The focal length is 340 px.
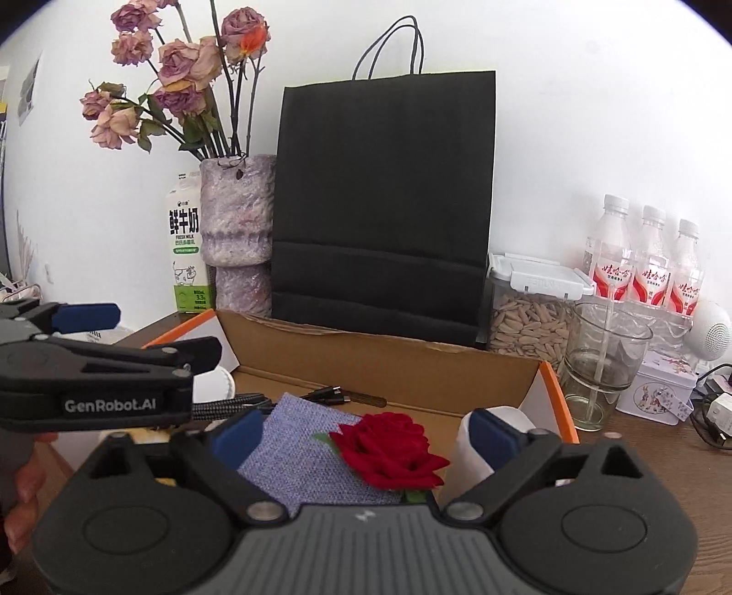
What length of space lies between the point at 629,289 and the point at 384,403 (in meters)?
0.324

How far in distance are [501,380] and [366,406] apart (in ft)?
0.410

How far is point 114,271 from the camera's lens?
2.420 feet

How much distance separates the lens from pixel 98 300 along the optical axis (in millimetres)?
832

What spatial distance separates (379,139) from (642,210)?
1.134 feet

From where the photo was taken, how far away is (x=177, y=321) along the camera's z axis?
19.15 inches

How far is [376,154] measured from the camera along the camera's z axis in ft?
1.062

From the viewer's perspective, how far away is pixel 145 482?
2.20 inches

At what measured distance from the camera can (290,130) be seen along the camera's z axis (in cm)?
34.5

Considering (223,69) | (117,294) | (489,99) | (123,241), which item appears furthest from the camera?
(117,294)

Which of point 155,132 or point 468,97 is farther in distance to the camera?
point 155,132

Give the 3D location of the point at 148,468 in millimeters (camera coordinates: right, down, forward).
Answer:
(-51, 32, 63)

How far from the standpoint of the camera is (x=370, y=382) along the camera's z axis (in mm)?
316

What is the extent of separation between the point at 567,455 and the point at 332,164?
358mm

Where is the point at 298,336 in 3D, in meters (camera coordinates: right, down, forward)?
(-0.065, 0.005, 0.319)

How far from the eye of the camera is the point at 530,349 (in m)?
0.337

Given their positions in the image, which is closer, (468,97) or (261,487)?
(261,487)

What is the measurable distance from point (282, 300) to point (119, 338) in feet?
2.492

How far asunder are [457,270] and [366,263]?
0.101m

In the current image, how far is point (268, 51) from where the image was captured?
396 mm

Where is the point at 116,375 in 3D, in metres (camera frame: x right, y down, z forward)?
(-0.078, 0.014, 0.085)

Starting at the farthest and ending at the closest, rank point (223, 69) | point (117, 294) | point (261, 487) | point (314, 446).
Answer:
1. point (117, 294)
2. point (223, 69)
3. point (314, 446)
4. point (261, 487)

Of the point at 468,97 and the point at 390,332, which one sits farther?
the point at 390,332
